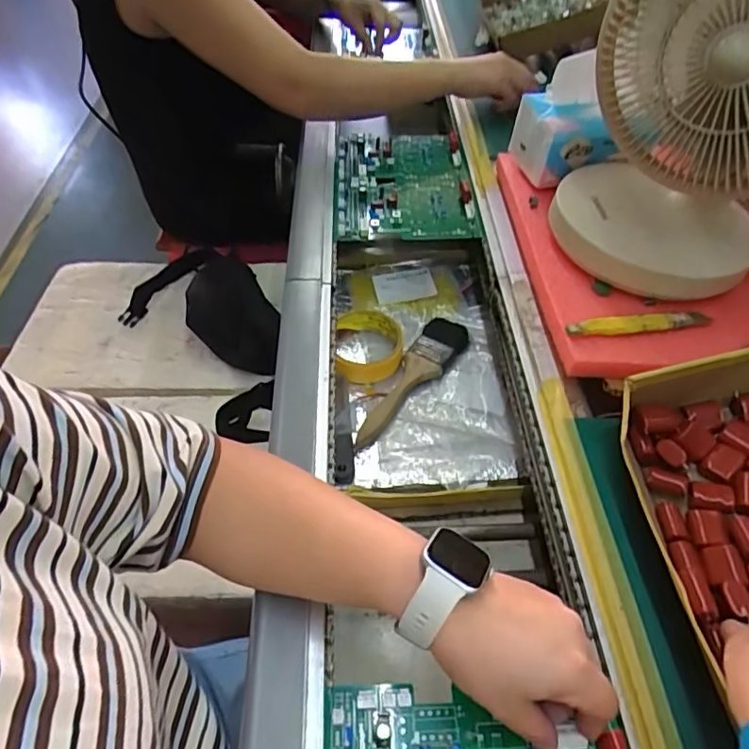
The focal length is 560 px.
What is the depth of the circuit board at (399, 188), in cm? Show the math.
Edge pixels: (334, 188), (471, 188)
True size parallel to the image plane ≈ 17.7 cm
Size in pixels = 471 − 334 = 137 px
Distance from the camera = focal length × true size ÷ size in pixels = 560 × 17.7 ÷ 137 = 72.4 cm
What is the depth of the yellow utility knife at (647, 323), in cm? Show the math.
Edge pixels: (565, 329), (710, 318)
True size parallel to the image plane ≈ 12.9 cm
Size in pixels = √((710 − 565)² + (329 − 318)²) = 145 px
Distance from the camera = focal length × true size ÷ size in pixels = 560 × 12.9 ÷ 145 = 49.8 cm
